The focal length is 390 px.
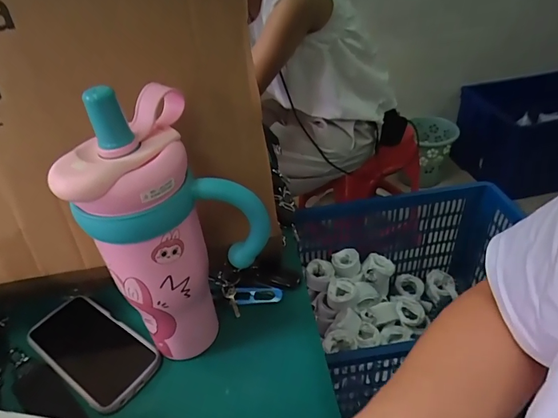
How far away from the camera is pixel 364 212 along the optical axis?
121.7 cm

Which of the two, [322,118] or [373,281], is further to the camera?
[373,281]

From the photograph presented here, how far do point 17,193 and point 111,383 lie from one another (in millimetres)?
294

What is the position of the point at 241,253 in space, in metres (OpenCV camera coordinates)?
(-0.038, 0.044, 0.394)

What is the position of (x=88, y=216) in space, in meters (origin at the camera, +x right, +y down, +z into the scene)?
(-0.149, 0.006, 0.309)

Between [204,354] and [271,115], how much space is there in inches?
32.73

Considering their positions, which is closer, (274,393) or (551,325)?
(551,325)

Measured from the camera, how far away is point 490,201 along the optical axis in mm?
1180

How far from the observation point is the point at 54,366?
1.465ft

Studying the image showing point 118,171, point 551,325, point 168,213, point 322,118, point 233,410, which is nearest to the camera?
point 551,325

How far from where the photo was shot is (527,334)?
0.928 ft

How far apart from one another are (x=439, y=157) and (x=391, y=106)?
0.671 metres

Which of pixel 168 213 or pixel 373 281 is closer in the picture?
pixel 168 213

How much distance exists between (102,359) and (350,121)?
789 millimetres

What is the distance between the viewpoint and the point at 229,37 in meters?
0.366

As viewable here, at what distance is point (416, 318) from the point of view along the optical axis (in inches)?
45.77

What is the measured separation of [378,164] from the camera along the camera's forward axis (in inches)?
47.61

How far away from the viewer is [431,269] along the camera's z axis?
1.332 m

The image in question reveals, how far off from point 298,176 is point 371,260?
0.339 metres

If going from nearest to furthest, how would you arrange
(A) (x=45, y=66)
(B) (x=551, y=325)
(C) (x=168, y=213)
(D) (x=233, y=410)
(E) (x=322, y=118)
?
(B) (x=551, y=325) → (C) (x=168, y=213) → (A) (x=45, y=66) → (D) (x=233, y=410) → (E) (x=322, y=118)

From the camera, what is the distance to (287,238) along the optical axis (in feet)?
1.960

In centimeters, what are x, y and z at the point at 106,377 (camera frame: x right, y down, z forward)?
(-23.8, 23.2, 54.4)

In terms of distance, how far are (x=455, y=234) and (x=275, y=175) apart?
0.821 meters
